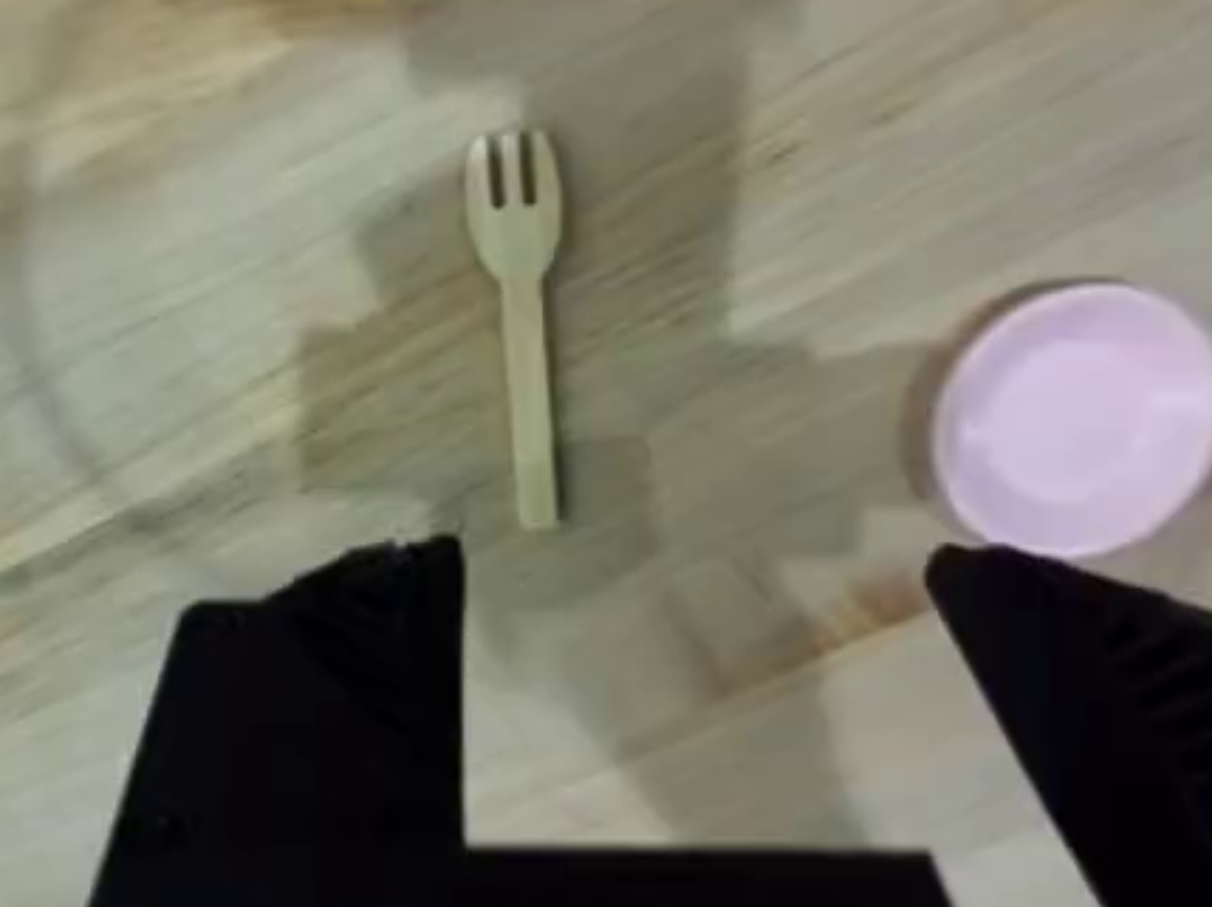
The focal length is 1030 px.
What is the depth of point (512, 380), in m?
0.30
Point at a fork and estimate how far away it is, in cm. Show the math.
Pixel: (524, 317)
Edges: (514, 128), (514, 504)
Span in the image = 504 − 128 = 376 px
Actual span ≈ 10.6 cm
Distance = focal length × actual span / span in the image = 1030 × 10.6 / 376 = 29.0 cm
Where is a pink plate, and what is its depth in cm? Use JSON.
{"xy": [1083, 413], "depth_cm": 29.2}
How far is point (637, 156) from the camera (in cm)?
28.0
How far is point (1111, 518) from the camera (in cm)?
29.9
